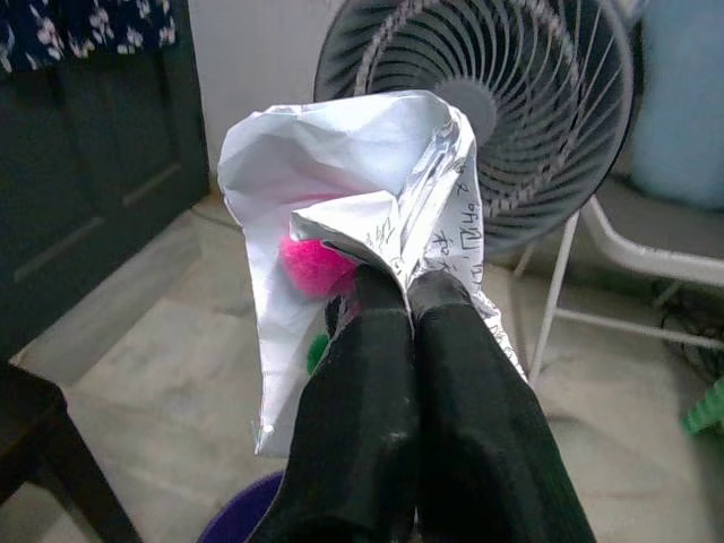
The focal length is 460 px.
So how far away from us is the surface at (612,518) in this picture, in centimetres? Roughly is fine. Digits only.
80
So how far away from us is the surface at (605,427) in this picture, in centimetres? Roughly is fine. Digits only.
91
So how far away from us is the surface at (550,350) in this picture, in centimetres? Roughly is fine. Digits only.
106
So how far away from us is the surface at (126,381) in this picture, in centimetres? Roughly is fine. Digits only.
90
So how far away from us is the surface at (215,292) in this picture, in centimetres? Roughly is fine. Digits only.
111
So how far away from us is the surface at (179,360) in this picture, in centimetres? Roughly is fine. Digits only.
95
